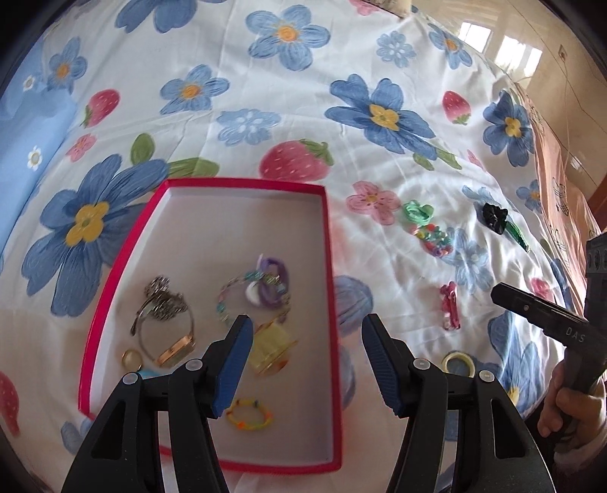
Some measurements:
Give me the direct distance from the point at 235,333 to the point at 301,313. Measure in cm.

11.3 cm.

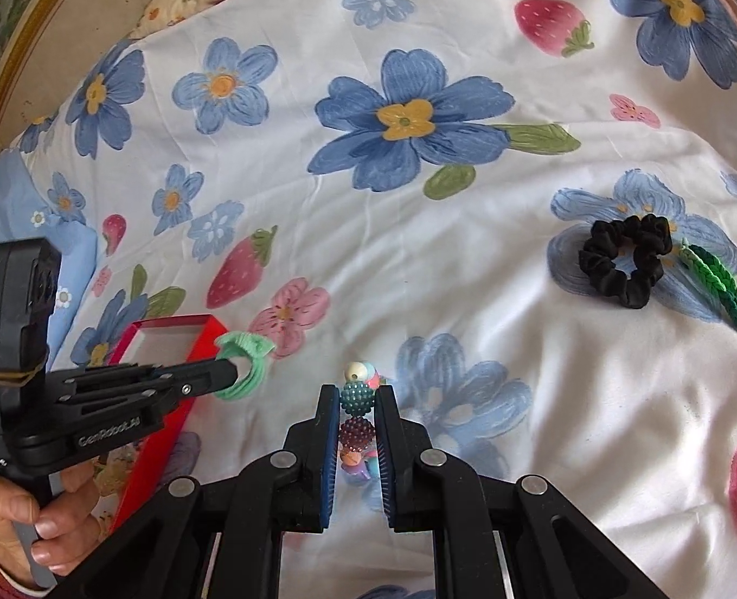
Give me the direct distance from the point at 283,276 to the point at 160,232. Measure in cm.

37.1 cm.

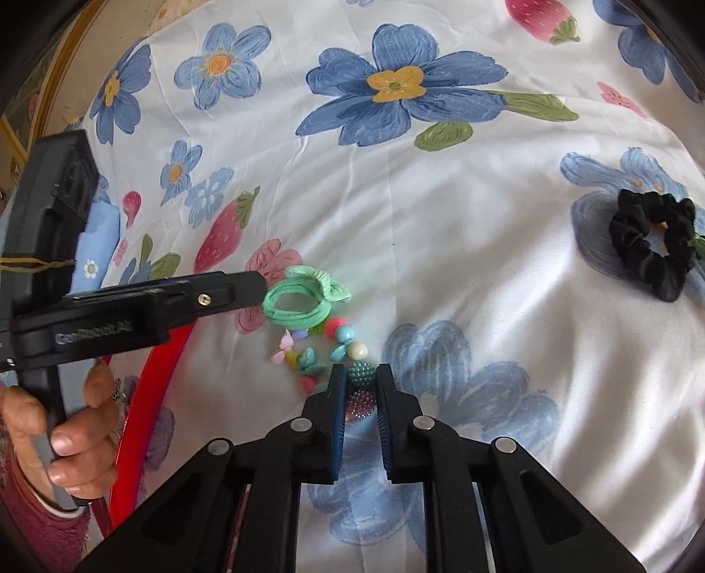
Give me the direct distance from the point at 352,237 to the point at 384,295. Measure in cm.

5.2 cm.

